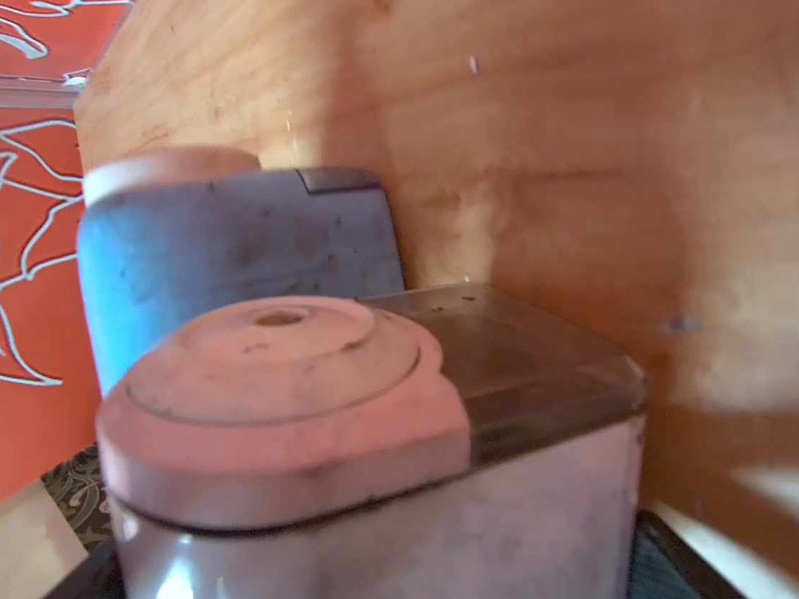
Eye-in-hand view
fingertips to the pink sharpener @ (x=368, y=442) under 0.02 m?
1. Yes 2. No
2. No
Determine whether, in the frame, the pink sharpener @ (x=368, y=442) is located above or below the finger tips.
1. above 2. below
1. above
